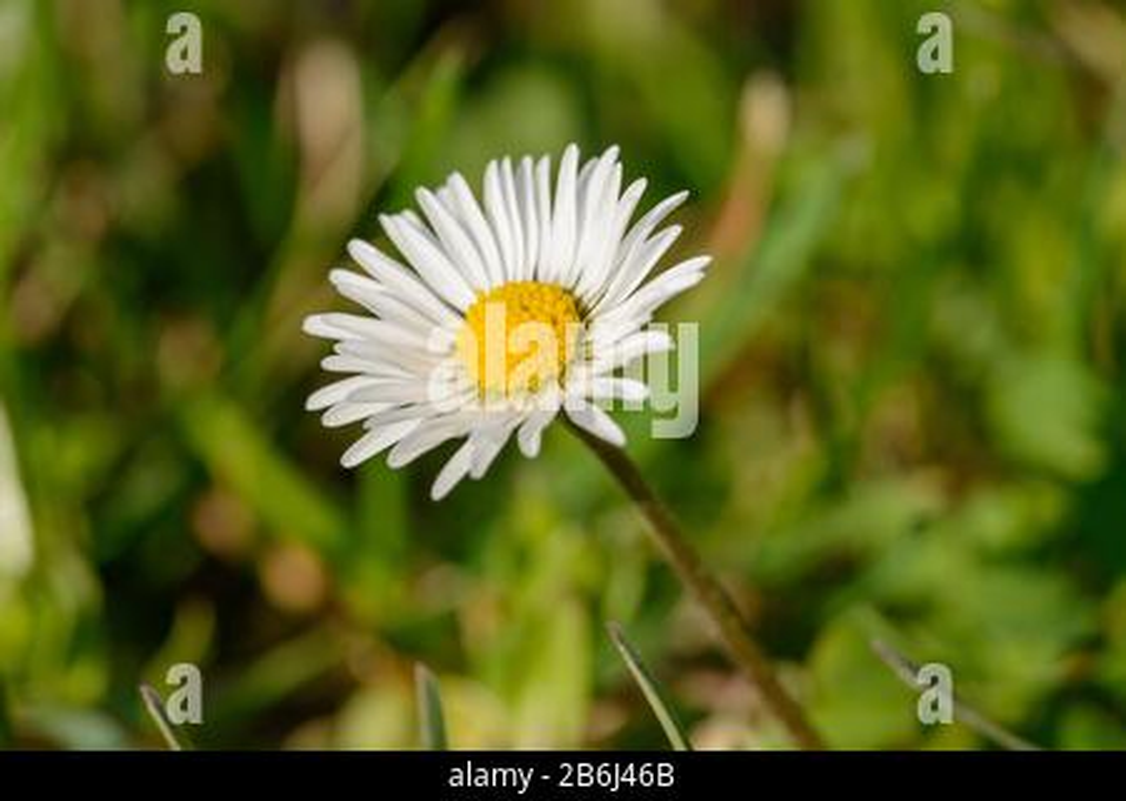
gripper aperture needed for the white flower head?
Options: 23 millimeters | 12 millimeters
23 millimeters
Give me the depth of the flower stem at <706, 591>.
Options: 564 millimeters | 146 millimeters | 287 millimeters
146 millimeters
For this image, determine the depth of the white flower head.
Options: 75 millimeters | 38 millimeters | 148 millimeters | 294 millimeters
148 millimeters
